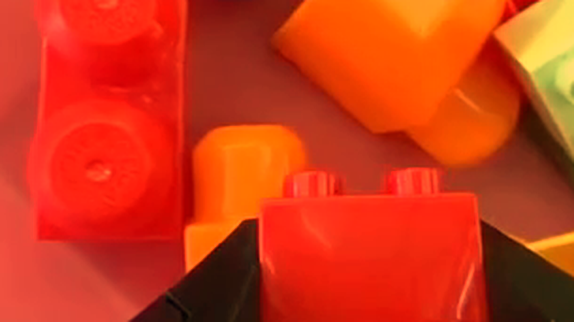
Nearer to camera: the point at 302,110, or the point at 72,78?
point at 72,78
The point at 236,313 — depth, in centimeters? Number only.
7.2
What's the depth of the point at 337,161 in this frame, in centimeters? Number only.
16.4
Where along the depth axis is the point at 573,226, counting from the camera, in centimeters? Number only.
17.5
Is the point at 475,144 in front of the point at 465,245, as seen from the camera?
Nope.
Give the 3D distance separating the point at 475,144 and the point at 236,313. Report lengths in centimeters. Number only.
9.0
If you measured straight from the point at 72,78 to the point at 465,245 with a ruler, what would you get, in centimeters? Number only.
8.2
